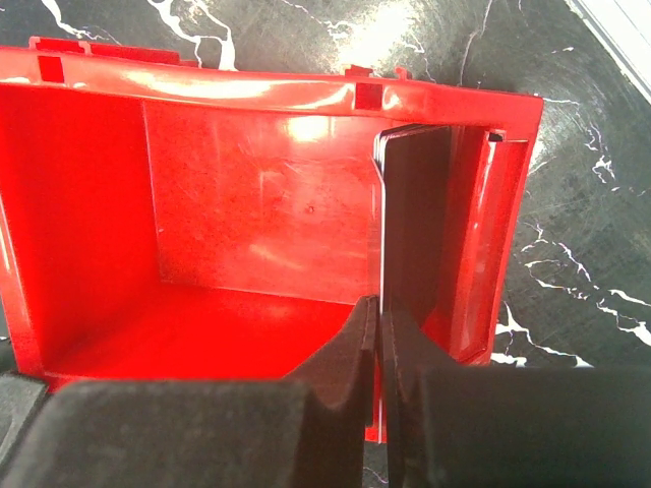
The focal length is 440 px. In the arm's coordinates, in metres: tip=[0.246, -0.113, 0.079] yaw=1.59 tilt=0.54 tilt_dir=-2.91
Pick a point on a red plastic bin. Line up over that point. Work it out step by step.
Red plastic bin: at (175, 178)
Going straight down, the gripper lands at: (385, 239)
Error right in the image ≈ -0.097 m
Error up in the image ≈ 0.028 m
Image right, in the arm's axes = (cos(yaw), sin(yaw)) = (cos(1.59), sin(1.59)) = (-0.019, 1.000)
Image up, in the arm's axes = (-sin(yaw), cos(yaw)) = (-1.000, -0.019)
Move = error right × image right + error up × image up = -0.097 × (-0.019, 1.000) + 0.028 × (-1.000, -0.019) = (-0.026, -0.098) m
New position = tip + move = (0.246, -0.113) + (-0.026, -0.098) = (0.220, -0.211) m
Distance to move = √((-0.026)² + (-0.098)²) = 0.101 m
Lined up already (within 0.02 m)? 0.101 ≥ 0.02, so no
